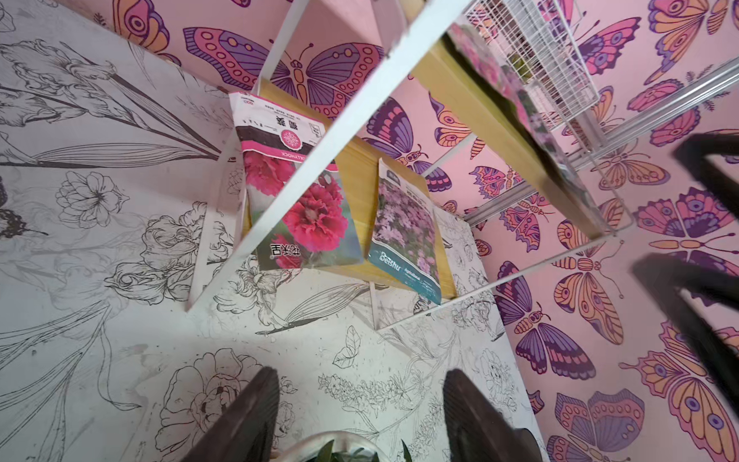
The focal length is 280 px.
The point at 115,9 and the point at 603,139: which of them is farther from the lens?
The point at 603,139
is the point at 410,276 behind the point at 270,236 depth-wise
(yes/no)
Yes
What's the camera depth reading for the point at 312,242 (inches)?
9.6 inches
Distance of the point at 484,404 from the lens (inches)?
3.0 inches
